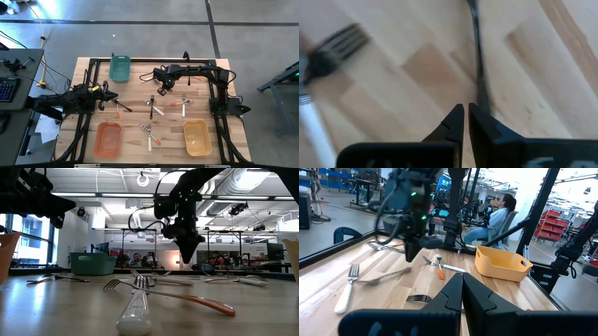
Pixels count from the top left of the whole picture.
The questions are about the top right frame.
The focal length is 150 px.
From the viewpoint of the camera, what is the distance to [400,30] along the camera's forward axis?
5.61 inches

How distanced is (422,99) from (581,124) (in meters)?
0.186

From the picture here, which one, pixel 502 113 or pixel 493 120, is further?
pixel 502 113

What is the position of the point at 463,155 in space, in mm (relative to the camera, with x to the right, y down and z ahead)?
(15, 88, 185)

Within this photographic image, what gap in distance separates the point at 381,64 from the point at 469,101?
0.098 m

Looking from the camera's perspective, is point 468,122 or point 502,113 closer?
point 468,122

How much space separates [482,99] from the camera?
0.164 metres

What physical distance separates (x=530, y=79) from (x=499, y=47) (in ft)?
0.162

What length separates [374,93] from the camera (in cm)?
16.0

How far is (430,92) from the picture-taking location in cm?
16.1

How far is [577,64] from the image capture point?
0.508 feet

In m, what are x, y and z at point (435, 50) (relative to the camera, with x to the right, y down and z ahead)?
(-0.016, -0.033, 0.148)

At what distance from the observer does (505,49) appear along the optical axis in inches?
5.88

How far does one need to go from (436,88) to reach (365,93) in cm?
7.7

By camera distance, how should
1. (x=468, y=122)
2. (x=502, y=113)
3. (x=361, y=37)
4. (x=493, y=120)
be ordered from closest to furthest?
1. (x=493, y=120)
2. (x=468, y=122)
3. (x=361, y=37)
4. (x=502, y=113)

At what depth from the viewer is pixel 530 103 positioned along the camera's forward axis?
167mm

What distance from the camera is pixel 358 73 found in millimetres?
154
